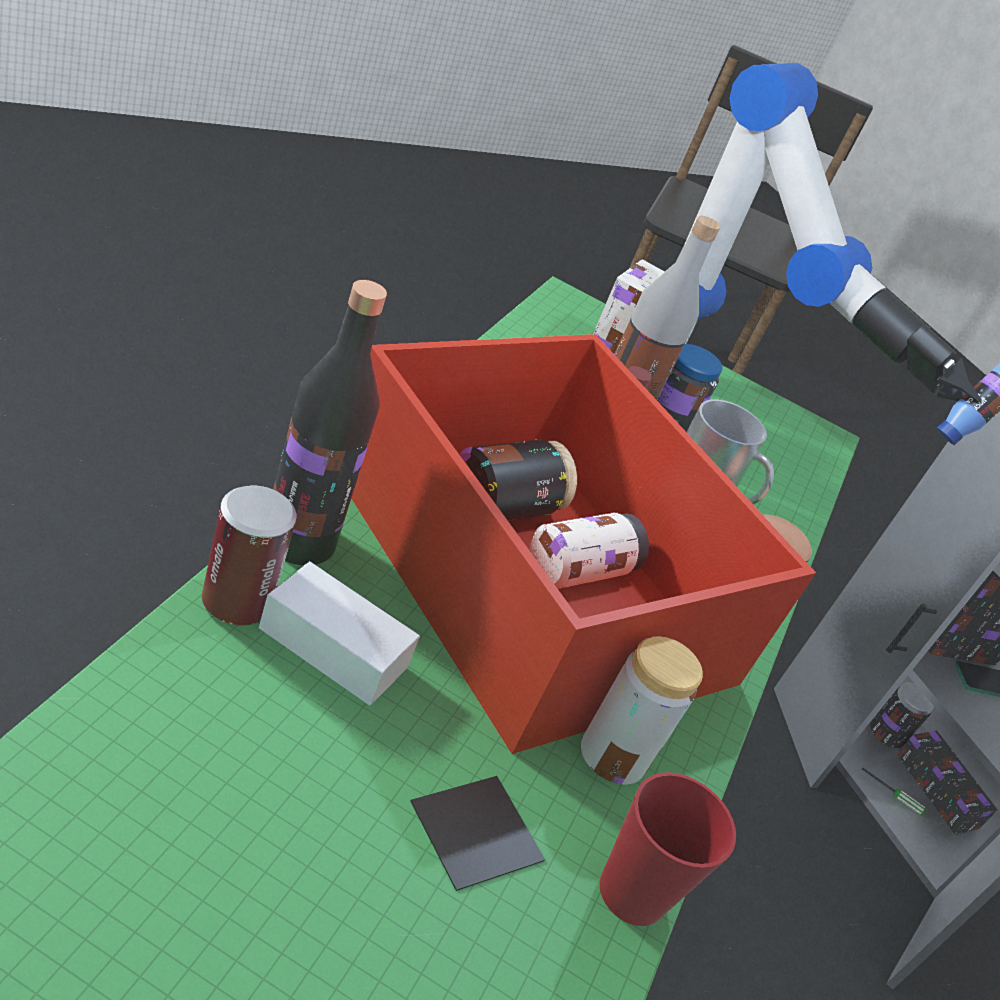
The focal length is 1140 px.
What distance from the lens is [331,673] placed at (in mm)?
1037

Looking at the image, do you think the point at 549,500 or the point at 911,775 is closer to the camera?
the point at 549,500

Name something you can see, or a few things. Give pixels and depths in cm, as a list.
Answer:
- cup (680, 830): 95.7 cm

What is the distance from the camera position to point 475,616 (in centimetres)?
106.4

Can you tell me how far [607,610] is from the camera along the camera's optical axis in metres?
1.230

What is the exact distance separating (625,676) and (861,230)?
4.005 meters

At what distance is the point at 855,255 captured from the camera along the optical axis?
4.754ft

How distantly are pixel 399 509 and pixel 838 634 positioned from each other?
4.535 feet

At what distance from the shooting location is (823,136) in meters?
3.153

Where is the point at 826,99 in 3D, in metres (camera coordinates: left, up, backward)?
(-0.889, 1.090, -3.100)

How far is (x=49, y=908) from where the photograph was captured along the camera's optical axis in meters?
0.804

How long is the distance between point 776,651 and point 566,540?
284 mm

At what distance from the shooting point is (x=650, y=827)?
0.964 metres

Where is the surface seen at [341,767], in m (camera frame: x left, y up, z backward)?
(0.135, -0.228, -0.972)

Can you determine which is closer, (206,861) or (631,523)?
(206,861)

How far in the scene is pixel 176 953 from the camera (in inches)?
31.81

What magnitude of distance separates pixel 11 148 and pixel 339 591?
2662 mm

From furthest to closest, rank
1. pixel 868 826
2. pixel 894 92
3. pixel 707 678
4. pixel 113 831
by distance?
pixel 894 92
pixel 868 826
pixel 707 678
pixel 113 831
